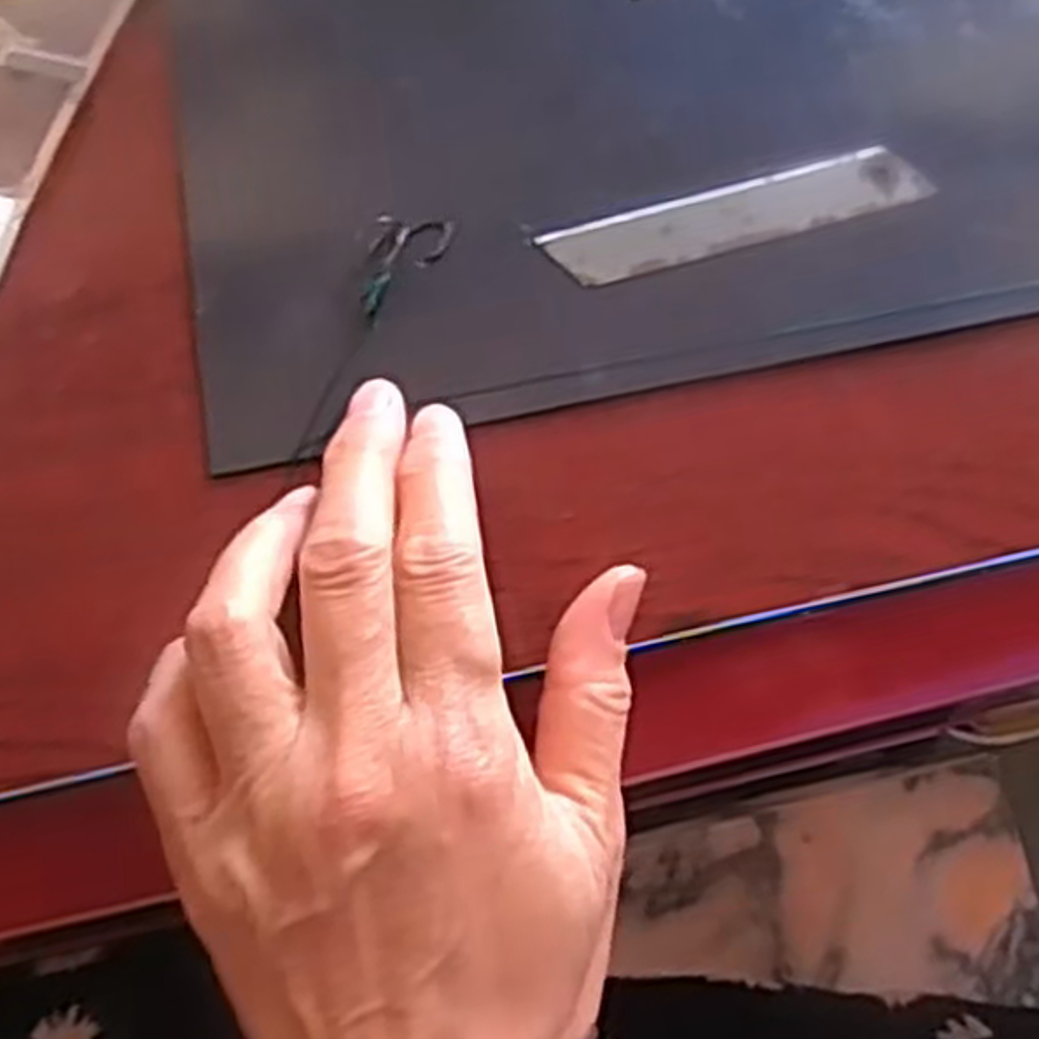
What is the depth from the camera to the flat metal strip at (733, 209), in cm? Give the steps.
Opposite edges: (556, 266), (917, 168)
Physical size across the view ≈ 10.2 cm
Apparent size = √((917 - 556)² + (266 - 168)²) = 374 px
Focal length ≈ 1240 px
Distance from the camera = focal length × physical size / apparent size = 1240 × 10.2 / 374 = 33.8 cm
